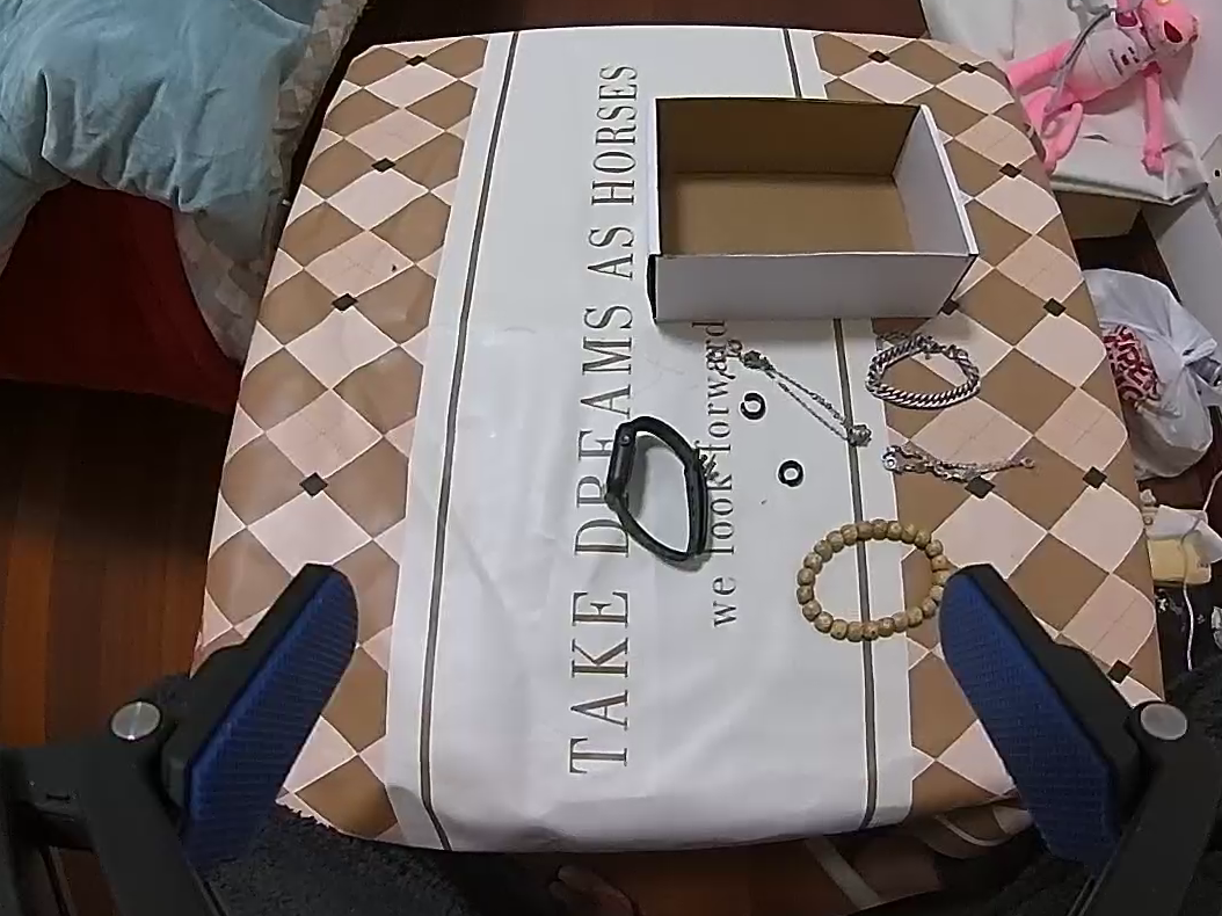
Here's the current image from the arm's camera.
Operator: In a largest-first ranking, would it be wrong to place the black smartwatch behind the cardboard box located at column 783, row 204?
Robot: no
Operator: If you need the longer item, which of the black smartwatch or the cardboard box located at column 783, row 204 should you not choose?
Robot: the black smartwatch
